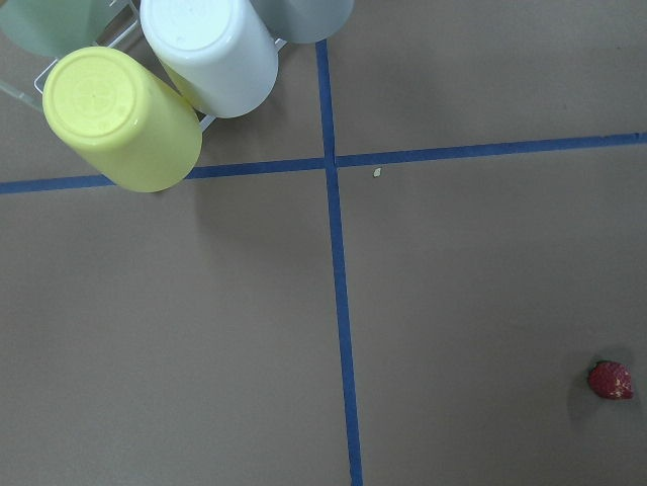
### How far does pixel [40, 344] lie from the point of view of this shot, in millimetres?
396 mm

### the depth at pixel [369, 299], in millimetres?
397 mm

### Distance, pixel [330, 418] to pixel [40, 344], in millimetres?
251 mm

